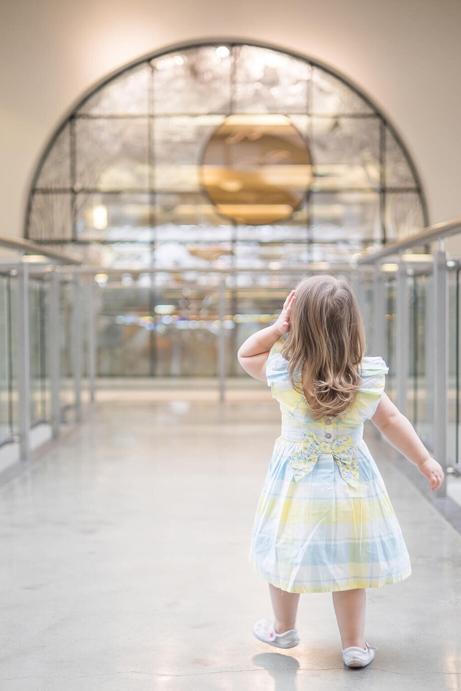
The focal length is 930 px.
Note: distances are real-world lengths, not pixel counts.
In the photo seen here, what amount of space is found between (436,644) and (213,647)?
0.52 meters

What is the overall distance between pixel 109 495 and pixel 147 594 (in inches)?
55.9

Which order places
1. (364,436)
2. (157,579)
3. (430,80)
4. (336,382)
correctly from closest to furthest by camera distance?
(336,382) < (157,579) < (364,436) < (430,80)

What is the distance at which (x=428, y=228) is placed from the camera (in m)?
3.96

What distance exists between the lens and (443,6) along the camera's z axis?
38.0 ft

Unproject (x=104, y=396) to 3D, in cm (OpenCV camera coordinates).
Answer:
(-108, 44, 793)

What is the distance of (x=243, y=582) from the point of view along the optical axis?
2.69 meters

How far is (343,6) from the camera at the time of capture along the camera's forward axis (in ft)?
38.1

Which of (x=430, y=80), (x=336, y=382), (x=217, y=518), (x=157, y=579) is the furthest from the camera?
(x=430, y=80)

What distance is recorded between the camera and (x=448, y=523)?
3.39 meters

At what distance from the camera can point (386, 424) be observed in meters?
2.09

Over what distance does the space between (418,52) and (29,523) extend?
9.77m

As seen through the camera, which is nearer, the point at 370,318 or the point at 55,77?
the point at 370,318

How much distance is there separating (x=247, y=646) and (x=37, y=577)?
84 centimetres

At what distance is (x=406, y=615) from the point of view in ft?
7.79

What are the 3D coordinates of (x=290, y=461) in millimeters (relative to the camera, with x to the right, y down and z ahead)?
(134, 261, 2071)

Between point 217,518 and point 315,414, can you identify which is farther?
point 217,518

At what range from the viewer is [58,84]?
1166 cm

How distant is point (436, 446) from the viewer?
391 cm

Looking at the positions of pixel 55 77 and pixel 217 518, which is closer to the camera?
pixel 217 518

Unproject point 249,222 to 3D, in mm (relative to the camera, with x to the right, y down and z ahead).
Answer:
(247, -1588, 12073)

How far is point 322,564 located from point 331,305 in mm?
563

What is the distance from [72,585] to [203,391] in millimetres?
5935
